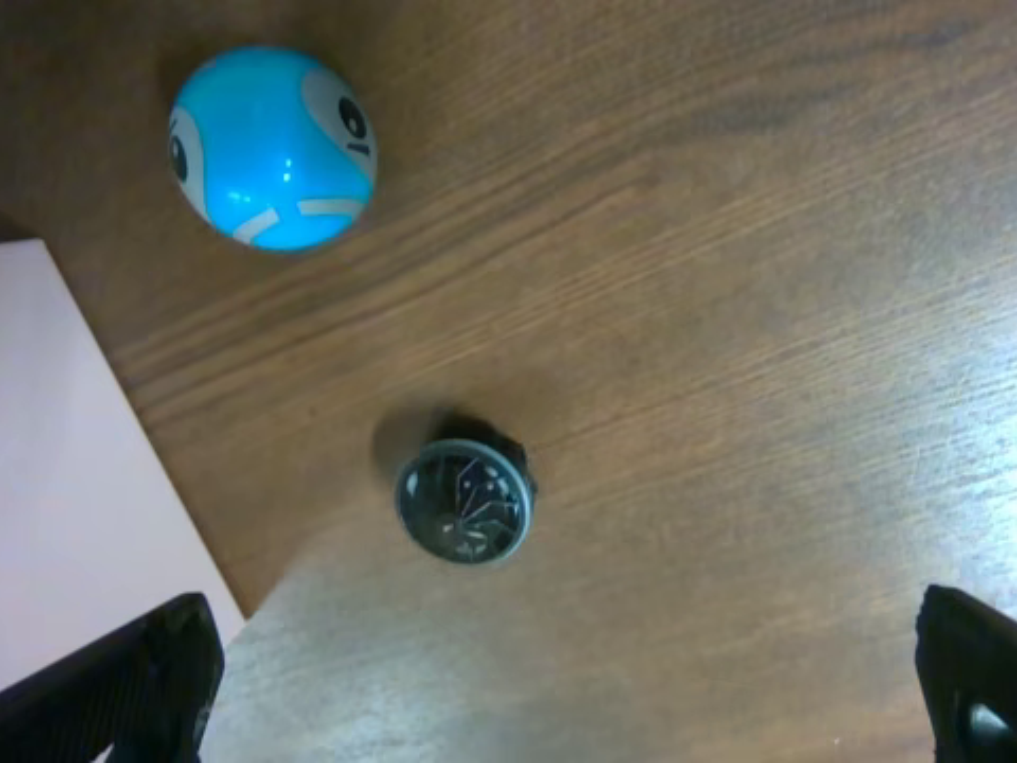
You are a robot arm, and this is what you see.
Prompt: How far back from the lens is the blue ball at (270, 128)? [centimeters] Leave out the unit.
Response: 19.1

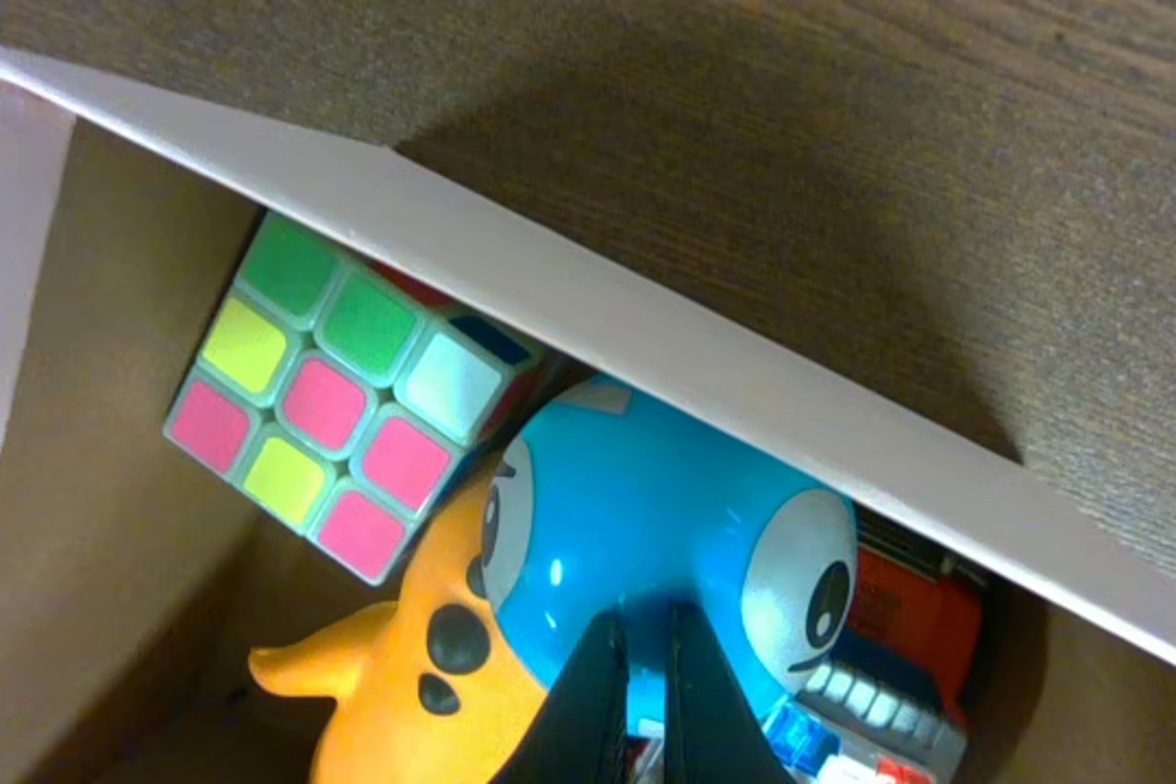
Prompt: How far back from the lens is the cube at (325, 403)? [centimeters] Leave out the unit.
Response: 14.2

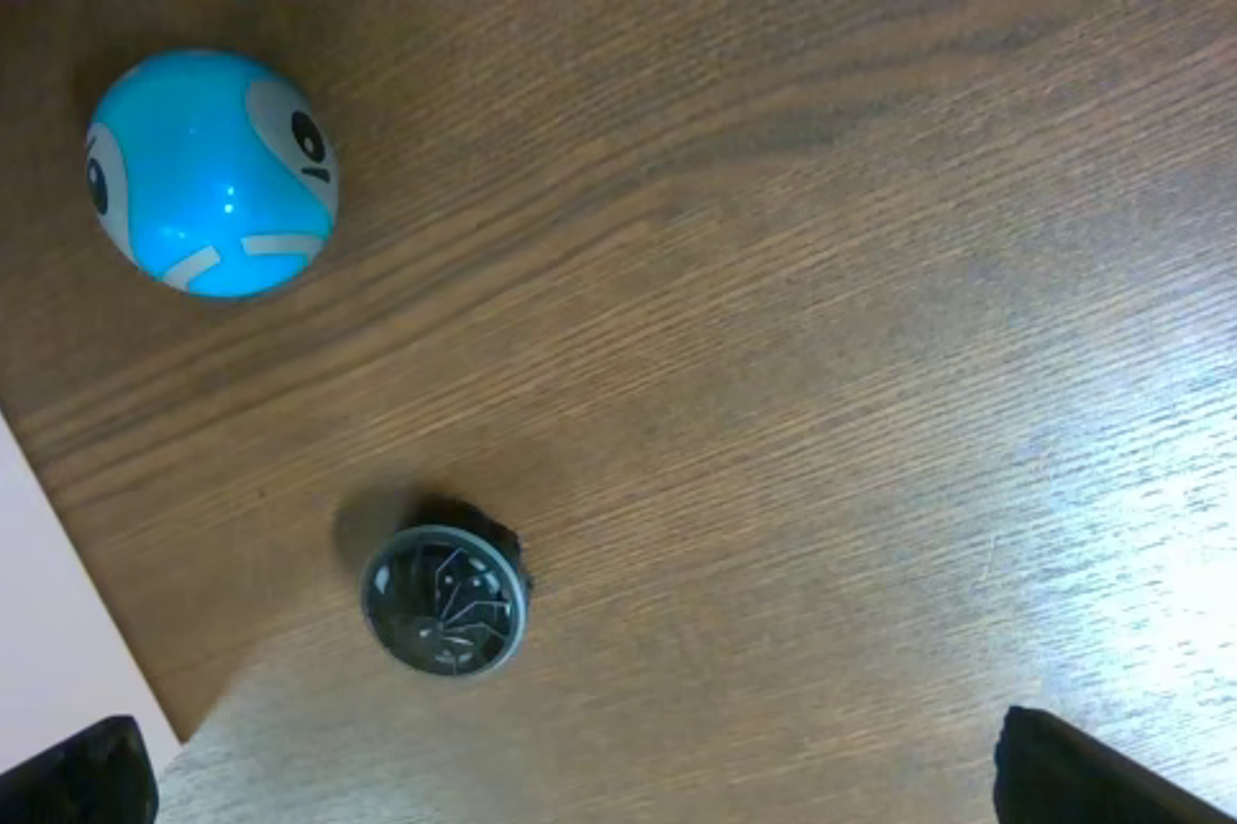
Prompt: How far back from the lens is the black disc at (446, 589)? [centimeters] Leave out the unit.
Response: 25.2

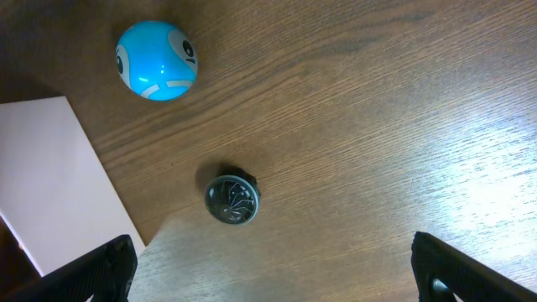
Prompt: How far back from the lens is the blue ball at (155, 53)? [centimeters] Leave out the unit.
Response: 19.2

